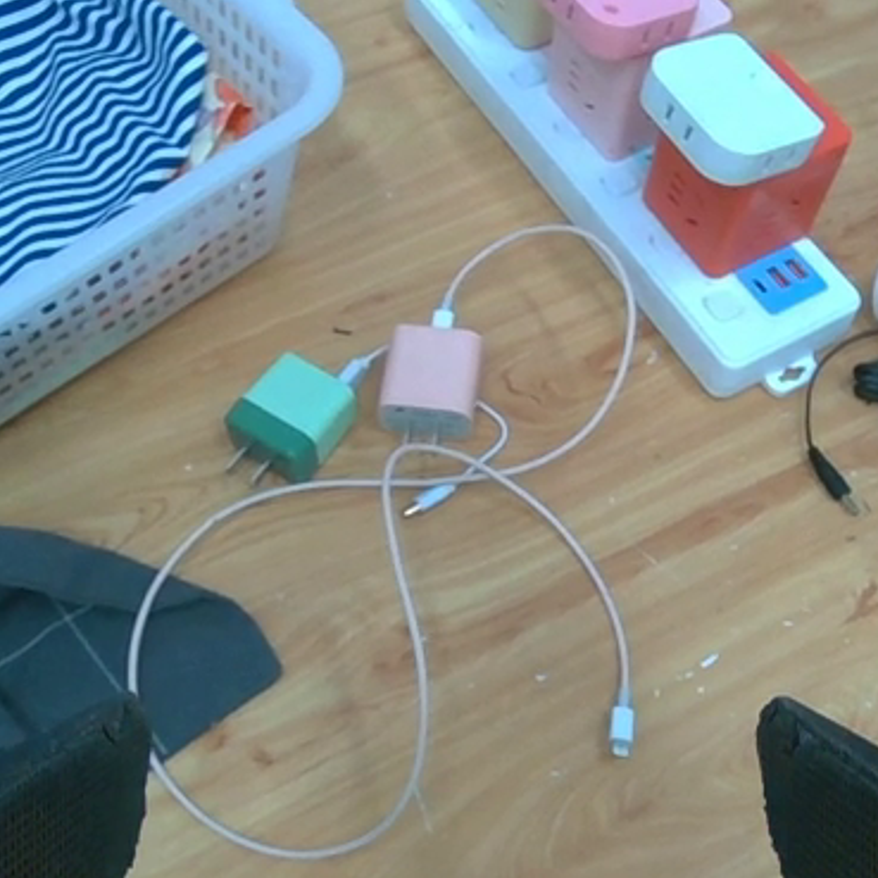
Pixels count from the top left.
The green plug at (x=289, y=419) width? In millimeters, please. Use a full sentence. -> Side to side, the width of the green plug at (x=289, y=419) is about 45 mm.
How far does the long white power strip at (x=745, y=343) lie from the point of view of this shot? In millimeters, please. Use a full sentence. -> The long white power strip at (x=745, y=343) is at a depth of 455 mm.
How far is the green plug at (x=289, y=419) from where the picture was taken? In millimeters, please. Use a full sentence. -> The camera sees the green plug at (x=289, y=419) at a depth of 443 mm.
